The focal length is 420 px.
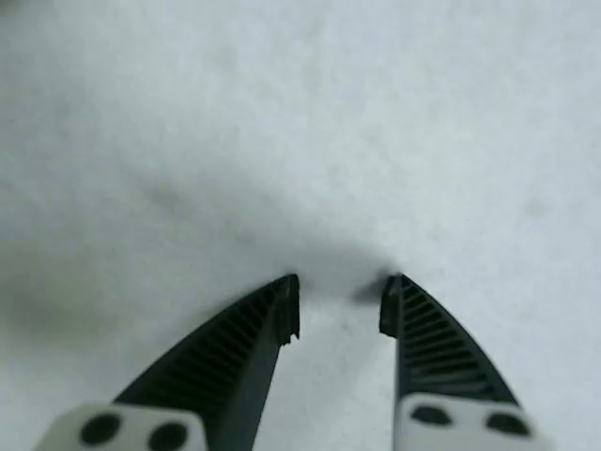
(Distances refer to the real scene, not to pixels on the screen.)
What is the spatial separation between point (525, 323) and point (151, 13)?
16.8cm

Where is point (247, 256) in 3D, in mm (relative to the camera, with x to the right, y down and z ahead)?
(-22, 11, 148)

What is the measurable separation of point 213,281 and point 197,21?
84mm

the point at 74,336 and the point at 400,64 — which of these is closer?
the point at 400,64

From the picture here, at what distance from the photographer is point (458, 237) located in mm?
151

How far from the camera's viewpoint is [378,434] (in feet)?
0.604

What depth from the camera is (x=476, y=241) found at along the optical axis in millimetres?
152

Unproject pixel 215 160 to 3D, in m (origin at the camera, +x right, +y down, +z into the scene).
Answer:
(-0.030, -0.021, 0.135)

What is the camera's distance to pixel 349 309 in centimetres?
16.0

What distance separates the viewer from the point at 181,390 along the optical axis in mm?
88

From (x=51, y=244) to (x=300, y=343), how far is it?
95mm

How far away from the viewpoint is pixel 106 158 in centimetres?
13.3

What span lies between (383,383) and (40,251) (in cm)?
13.7

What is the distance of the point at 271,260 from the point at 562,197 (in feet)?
0.339

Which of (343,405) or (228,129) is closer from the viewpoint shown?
(228,129)

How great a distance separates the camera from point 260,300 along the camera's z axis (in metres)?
0.123

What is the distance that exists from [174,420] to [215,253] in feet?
0.252

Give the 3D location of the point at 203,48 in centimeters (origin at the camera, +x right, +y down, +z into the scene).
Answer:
(-3.1, -5.1, 12.3)

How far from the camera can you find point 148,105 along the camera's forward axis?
12.8 cm

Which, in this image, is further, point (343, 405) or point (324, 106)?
point (343, 405)

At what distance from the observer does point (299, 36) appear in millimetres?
123
